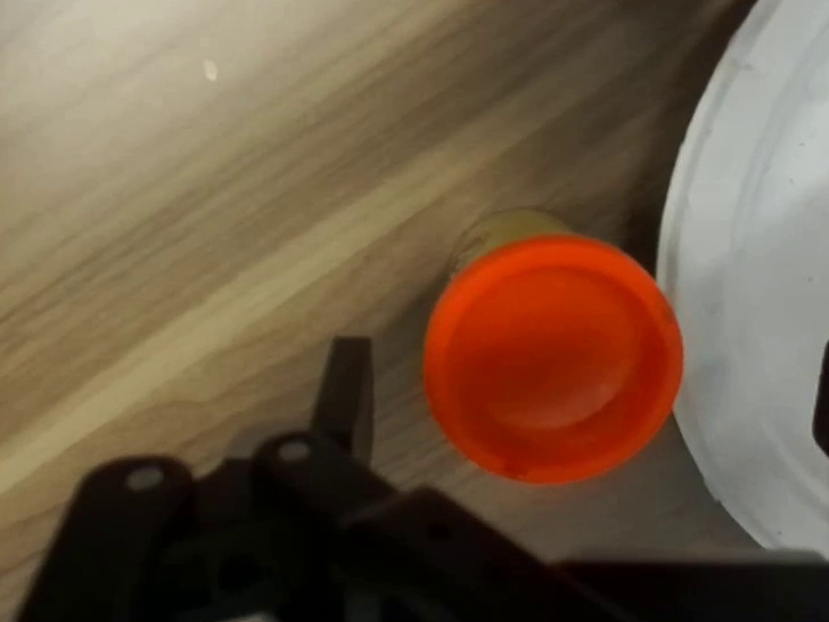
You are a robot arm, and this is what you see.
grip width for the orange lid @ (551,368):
5.0 cm
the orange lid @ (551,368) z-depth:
16.6 cm
